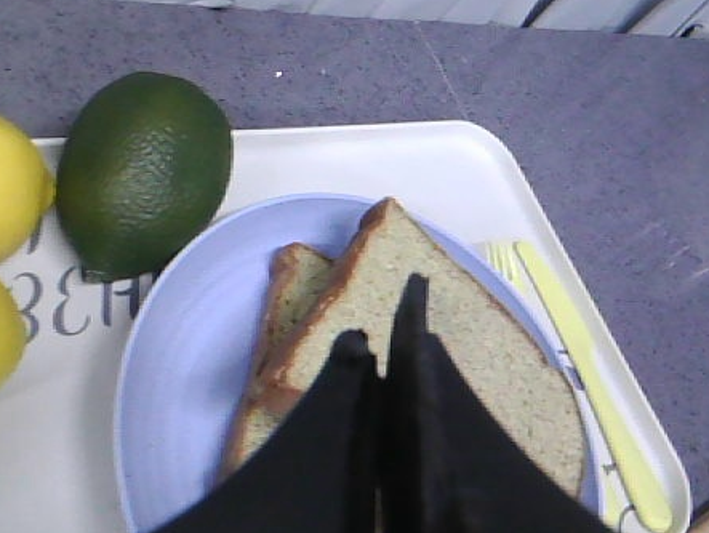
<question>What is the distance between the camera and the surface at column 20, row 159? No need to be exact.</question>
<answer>28 centimeters</answer>
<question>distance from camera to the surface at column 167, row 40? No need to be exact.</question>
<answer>42 centimeters</answer>
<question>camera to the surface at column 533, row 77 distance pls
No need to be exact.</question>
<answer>58 centimeters</answer>
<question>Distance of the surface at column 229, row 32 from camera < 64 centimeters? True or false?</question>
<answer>true</answer>
